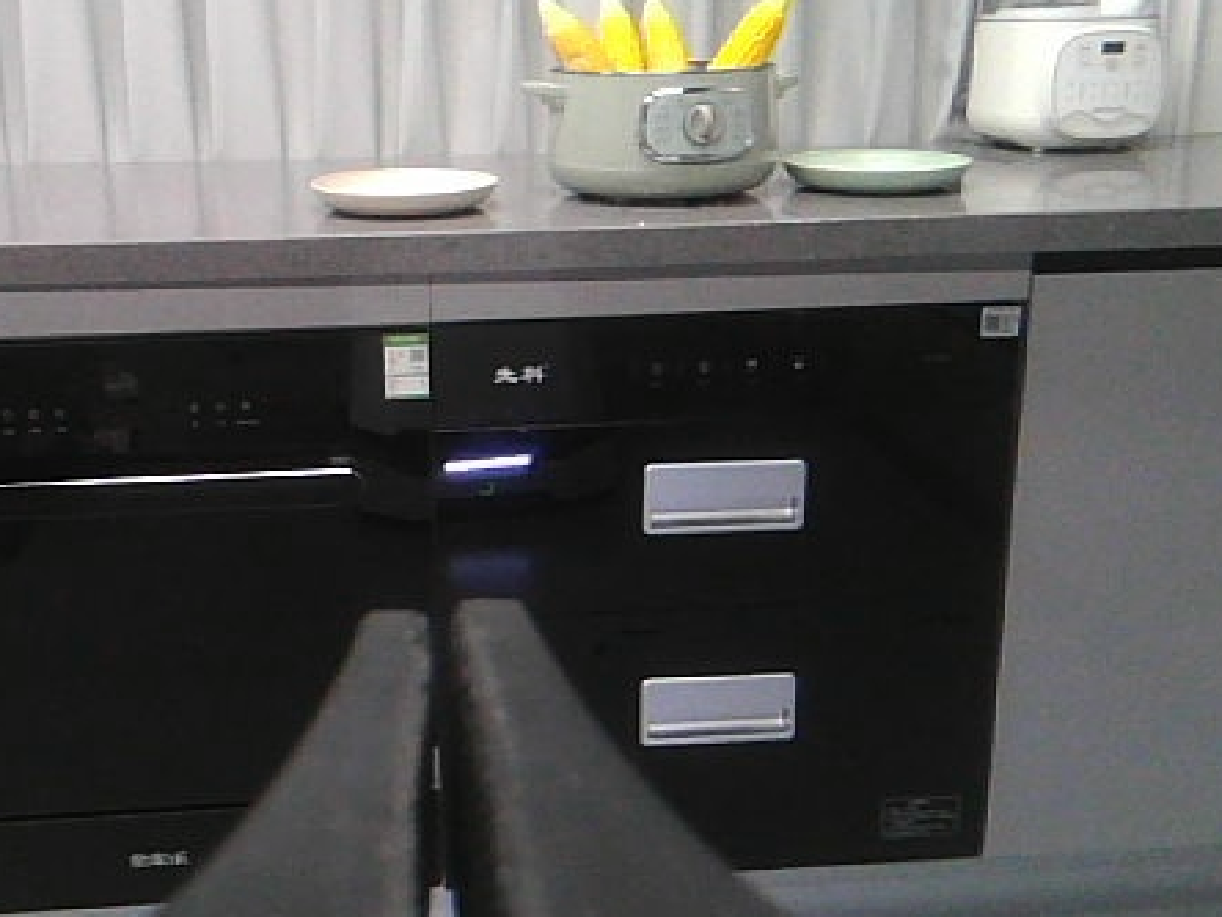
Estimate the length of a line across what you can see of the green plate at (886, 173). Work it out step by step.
True size: about 17.6 cm
Endpoints: (788, 173), (964, 173)
Size in pixels = 964 - 788 = 176 px
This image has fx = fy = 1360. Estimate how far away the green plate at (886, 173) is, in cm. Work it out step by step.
Depth = focal length * true size / size in pixels = 1360 * 17.6 / 176 = 136.0 cm
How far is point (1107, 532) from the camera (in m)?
1.41
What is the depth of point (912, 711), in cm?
144.7
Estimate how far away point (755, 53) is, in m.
1.43
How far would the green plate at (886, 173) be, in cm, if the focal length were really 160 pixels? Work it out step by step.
Depth = focal length * true size / size in pixels = 160 * 17.6 / 176 = 16.0 cm
